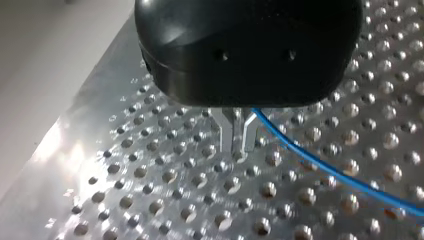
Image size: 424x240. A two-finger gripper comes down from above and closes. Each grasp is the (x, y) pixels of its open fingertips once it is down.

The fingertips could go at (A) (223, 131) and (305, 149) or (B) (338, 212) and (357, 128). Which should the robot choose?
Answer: A

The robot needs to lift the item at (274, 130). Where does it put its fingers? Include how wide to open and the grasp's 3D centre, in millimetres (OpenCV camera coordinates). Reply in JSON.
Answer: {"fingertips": [[248, 177], [281, 104]], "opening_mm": 53, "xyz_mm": [29, 5, 175]}

